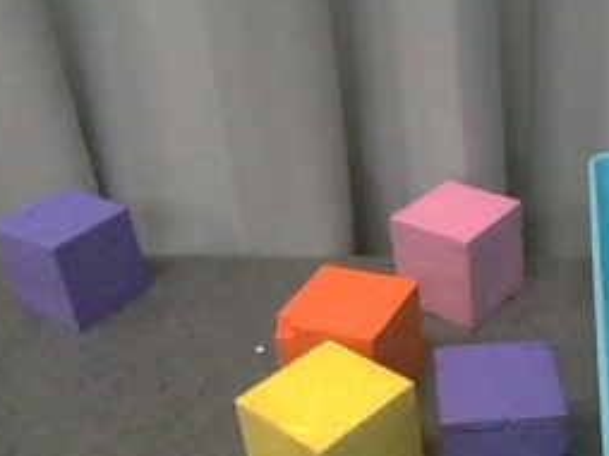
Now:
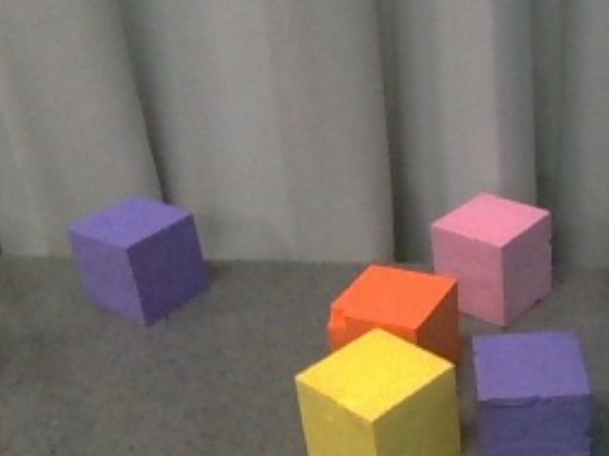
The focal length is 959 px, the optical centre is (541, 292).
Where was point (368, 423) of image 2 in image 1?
[316, 454]
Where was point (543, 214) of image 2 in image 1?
[513, 205]
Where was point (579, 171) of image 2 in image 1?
[551, 155]
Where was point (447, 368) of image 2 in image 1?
[406, 387]
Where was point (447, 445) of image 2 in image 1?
out of view
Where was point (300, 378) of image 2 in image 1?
[241, 401]
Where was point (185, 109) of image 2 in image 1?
[119, 92]
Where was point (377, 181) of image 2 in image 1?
[333, 169]
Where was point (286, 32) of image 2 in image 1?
[226, 7]
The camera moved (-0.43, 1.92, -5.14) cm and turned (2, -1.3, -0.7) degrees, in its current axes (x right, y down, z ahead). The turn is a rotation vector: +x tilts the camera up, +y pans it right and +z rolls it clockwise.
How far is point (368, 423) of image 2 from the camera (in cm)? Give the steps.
Match in image 1: (316, 454)
Lens distortion: small
Corrected for the turn = (316, 454) rotated by (-2, 1.3, 0.7) degrees = (335, 485)
Disparity in y = 485 - 423 = 62 px
Pixels from centre = 485 - 292 = 193 px
Depth = (focal length · move down - pixels from centre · move ahead) / disparity = (959 · 1.92 - 193 · (-5.14)) / 62 = (1841.28 - (-992.02)) / 62 = 2833.3 / 62 = 45.7 cm
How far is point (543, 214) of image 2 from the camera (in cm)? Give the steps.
Match in image 1: (513, 205)
Lens distortion: small
Corrected for the turn = (513, 205) rotated by (-2, 1.3, 0.7) degrees = (536, 238)
Disparity in y = 238 - 214 = 24 px
Pixels from centre = 238 - 292 = -54 px
Depth = (focal length · move down - pixels from centre · move ahead) / disparity = (959 · 1.92 - (-54) · (-5.14)) / 24 = (1841.28 - 277.56) / 24 = 1563.72 / 24 = 65.2 cm
